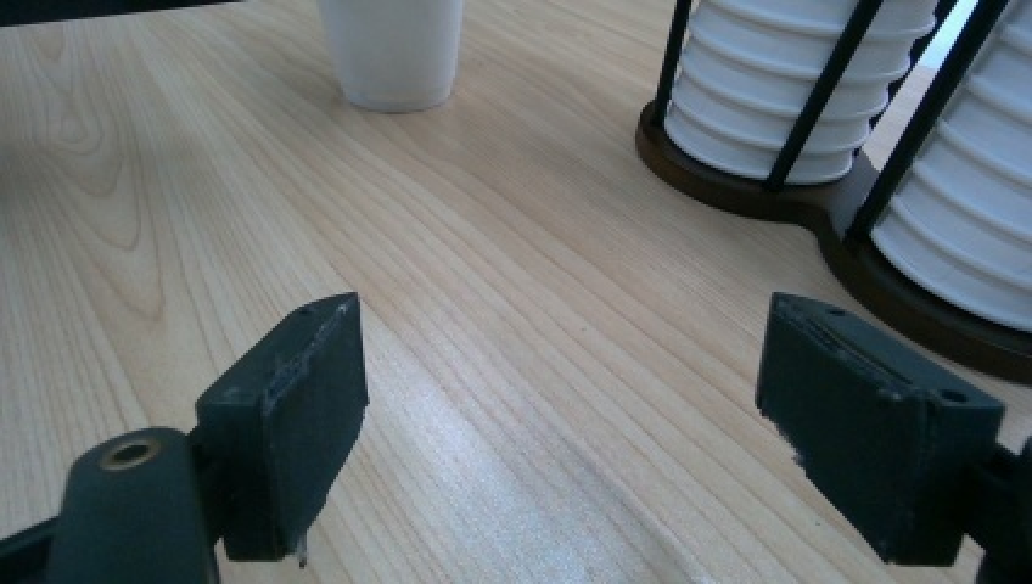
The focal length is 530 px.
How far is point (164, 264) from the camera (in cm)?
17.8
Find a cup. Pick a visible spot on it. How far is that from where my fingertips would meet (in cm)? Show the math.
Where the fingertips would meet: at (556, 322), depth ≈ 11.2 cm
Cup: at (393, 37), depth ≈ 24.2 cm
Forward = object depth - fingertip depth = 24.2 - 11.2 = 13.0 cm
Right of the fingertips ≈ -6.5 cm
Down from the fingertips ≈ -12.3 cm
Total distance = sqrt(forward^2 + right^2 + down^2) = sqrt(13.0^2 + (-6.5)^2 + (-12.3)^2) = 19.0 cm
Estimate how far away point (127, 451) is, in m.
0.061
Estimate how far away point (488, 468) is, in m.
0.133
